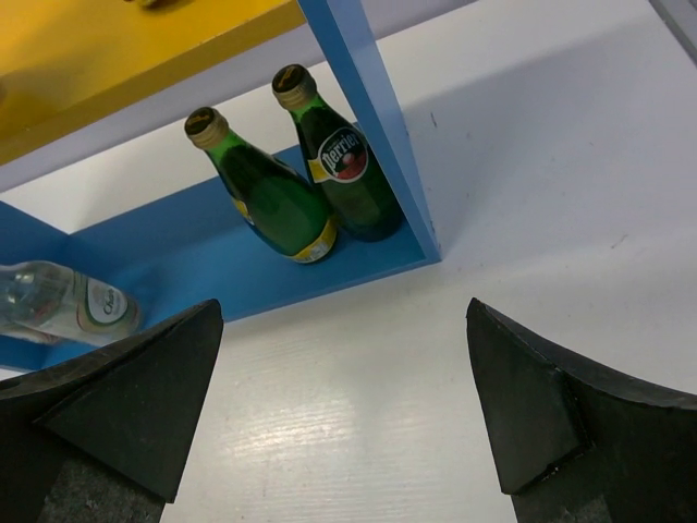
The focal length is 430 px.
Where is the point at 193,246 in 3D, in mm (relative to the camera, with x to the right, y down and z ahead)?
(-196, -15, 511)

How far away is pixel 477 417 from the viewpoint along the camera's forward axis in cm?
33.7

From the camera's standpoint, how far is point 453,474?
1.070ft

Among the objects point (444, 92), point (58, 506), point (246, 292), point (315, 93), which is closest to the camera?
point (58, 506)

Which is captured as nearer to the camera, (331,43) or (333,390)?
(331,43)

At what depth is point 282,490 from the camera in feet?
1.202

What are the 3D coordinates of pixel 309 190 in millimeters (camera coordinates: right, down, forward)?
(-42, -61, 375)

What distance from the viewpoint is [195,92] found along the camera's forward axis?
2.019 feet

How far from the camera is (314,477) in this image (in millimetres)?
361

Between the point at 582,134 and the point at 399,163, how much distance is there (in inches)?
9.22

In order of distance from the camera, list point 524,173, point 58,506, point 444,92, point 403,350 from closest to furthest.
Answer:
point 58,506
point 403,350
point 524,173
point 444,92

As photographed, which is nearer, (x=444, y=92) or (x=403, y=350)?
(x=403, y=350)

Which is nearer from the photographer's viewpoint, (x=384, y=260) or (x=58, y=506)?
(x=58, y=506)

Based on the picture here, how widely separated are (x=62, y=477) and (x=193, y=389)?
5.3 cm

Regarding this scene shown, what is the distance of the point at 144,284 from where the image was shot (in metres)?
0.515

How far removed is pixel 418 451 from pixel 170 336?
28.4 cm

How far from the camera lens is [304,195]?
368mm

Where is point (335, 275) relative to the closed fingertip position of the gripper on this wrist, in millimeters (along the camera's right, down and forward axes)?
(-16, -3, 275)

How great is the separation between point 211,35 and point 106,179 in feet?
1.844

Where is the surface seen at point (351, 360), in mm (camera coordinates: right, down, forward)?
(-6, 92, 393)

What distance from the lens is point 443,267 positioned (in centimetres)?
39.9

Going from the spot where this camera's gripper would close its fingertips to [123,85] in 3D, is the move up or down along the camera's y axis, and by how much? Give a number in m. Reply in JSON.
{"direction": "up", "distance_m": 0.100}

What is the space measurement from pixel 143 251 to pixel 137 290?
55 mm

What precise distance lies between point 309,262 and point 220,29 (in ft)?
0.900

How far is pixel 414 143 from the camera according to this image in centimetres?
47.0

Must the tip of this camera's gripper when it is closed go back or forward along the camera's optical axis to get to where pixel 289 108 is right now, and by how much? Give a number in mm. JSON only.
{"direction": "forward", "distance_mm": 139}

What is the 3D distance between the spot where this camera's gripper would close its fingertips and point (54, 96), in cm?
19.1
